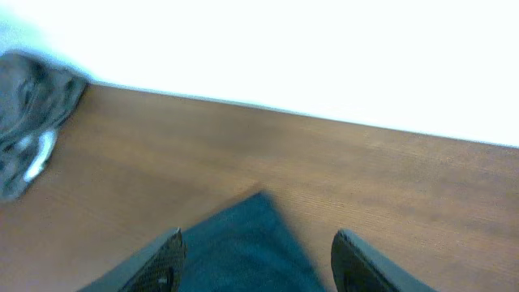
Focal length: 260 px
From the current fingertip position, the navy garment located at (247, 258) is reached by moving 1 centimeter left, 18 centimeters down and 16 centimeters forward.
